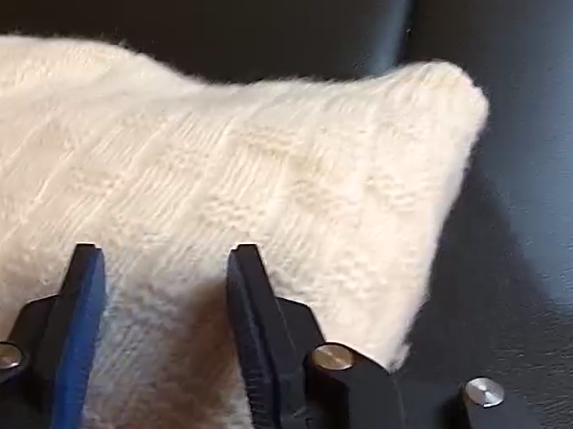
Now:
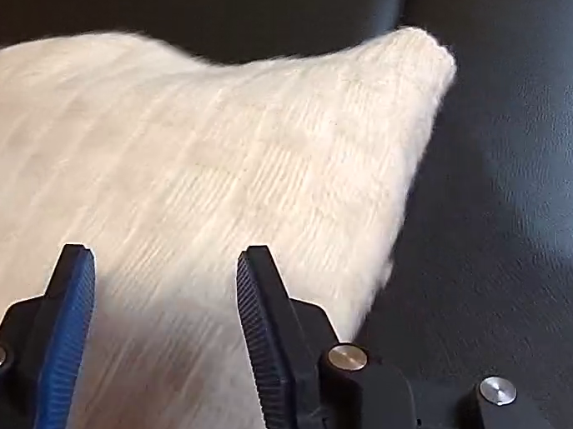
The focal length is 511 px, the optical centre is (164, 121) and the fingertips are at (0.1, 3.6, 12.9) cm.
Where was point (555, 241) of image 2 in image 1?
[568, 293]
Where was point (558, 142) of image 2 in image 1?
[570, 183]
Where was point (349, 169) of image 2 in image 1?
[381, 236]
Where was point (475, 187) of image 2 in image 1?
[493, 238]
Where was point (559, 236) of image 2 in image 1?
[572, 288]
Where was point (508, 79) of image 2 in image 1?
[524, 115]
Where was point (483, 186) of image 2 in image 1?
[501, 237]
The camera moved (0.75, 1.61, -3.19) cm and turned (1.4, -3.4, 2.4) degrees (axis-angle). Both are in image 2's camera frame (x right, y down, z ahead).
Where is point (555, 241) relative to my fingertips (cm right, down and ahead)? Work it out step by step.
In image 1: (568, 293)
Lens distortion: too large to triangulate
Depth: about 17.8 cm
Right of the camera: about 17.9 cm
Down from the camera: about 5.5 cm
Offset = (right, down, depth) - fingertips = (17.9, 5.5, 17.8) - (0.1, 3.6, 12.9) = (17.8, 1.9, 4.9) cm
Between the fingers? no
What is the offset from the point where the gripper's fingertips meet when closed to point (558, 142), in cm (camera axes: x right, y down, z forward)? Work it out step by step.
In image 1: (570, 183)
Lens distortion: too large to triangulate
Depth: about 21.2 cm
Right of the camera: about 21.0 cm
Down from the camera: about 1.1 cm
Offset = (right, down, depth) - fingertips = (21.0, 1.1, 21.2) - (0.1, 3.6, 12.9) = (20.9, -2.5, 8.3) cm
Between the fingers? no
